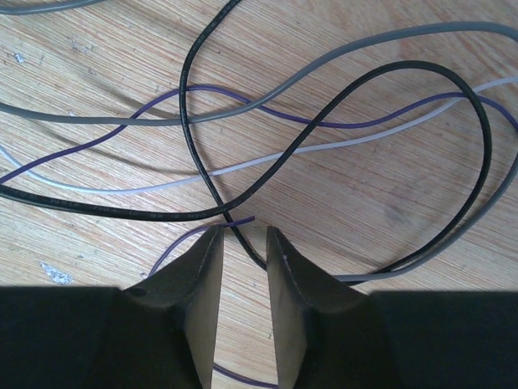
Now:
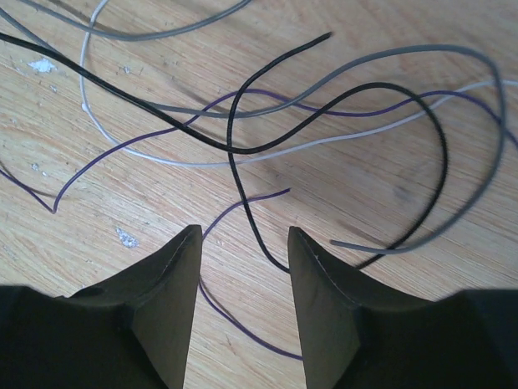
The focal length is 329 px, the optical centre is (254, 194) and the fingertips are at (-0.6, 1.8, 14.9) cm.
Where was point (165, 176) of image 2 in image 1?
[96, 200]
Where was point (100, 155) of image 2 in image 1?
[4, 175]
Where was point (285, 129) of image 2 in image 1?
[250, 139]
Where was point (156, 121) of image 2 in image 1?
[74, 130]
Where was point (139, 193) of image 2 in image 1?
[65, 222]
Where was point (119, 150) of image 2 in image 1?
[29, 170]
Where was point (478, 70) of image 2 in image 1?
[498, 60]
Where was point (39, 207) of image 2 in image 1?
out of view
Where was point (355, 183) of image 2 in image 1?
[338, 203]
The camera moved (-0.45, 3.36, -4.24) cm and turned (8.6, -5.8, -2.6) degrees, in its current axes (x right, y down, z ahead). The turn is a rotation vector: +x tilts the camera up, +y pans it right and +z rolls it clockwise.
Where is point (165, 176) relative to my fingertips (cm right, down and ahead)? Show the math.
In image 1: (96, 200)
Lens distortion: small
With the camera's turn undone = (96, 200) rotated by (-8.6, 5.8, 2.6) degrees = (132, 242)
Parallax in y = 242 - 176 = 66 px
Pixels from centre = 242 - 194 = 48 px
Depth = (focal length × move down - pixels from centre × move ahead) / parallax = (329 × 3.36 - 48 × (-4.24)) / 66 = (1105.44 - (-203.52)) / 66 = 1308.96 / 66 = 19.8 cm
Right of the camera = (x - centre x) × depth / focal length = (165 - 254) × 19.8 / 329 = -5.4 cm
Down from the camera = (y - centre y) × depth / focal length = (176 - 194) × 19.8 / 329 = -1.1 cm
From the fingertips = (right, down, depth) - fingertips = (-5.4, -1.1, 19.8) - (-0.6, 1.8, 14.9) = (-4.8, -2.9, 4.9) cm
Between the fingers? no
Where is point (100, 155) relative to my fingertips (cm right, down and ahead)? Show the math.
In image 1: (4, 175)
Lens distortion: small
With the camera's turn undone = (4, 175) rotated by (-8.6, 5.8, 2.6) degrees = (53, 214)
Parallax in y = 214 - 155 = 59 px
Pixels from centre = 214 - 194 = 20 px
Depth = (focal length × move down - pixels from centre × move ahead) / parallax = (329 × 3.36 - 20 × (-4.24)) / 59 = (1105.44 - (-84.8)) / 59 = 1190.24 / 59 = 20.2 cm
Right of the camera = (x - centre x) × depth / focal length = (100 - 254) × 20.2 / 329 = -9.5 cm
Down from the camera = (y - centre y) × depth / focal length = (155 - 194) × 20.2 / 329 = -2.4 cm
From the fingertips = (right, down, depth) - fingertips = (-9.5, -2.4, 20.2) - (-0.6, 1.8, 14.9) = (-8.9, -4.2, 5.3) cm
Between the fingers? no
